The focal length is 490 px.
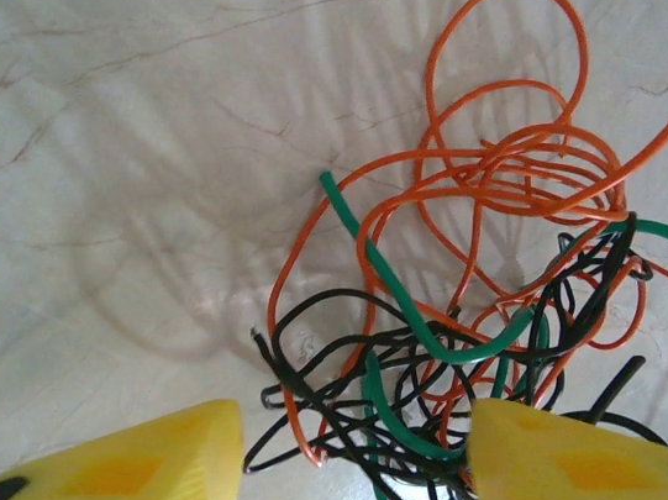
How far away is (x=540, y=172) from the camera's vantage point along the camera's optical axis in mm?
137

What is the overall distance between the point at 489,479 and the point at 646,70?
0.149m

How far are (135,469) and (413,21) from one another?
4.15 inches

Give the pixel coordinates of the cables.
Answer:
[483, 314]

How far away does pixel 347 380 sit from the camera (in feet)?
0.441

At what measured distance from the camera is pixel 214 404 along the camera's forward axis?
0.088 meters

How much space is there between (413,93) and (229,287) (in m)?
0.064

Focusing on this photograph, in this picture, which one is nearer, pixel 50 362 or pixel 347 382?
pixel 50 362

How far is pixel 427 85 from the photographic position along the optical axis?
11.8cm

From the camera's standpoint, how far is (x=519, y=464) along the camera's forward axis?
2.69 inches

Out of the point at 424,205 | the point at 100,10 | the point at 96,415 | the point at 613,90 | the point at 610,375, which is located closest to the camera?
the point at 100,10

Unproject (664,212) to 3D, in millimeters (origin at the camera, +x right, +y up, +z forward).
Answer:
(138, 15, 195)

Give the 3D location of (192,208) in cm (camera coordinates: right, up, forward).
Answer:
(-3.0, 0.9, 10.2)

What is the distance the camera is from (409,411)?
0.154 metres

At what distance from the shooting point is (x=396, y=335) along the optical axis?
133 mm

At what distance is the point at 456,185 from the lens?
0.438ft

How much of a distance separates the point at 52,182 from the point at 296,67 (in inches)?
2.06

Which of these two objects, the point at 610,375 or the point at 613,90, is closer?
the point at 613,90
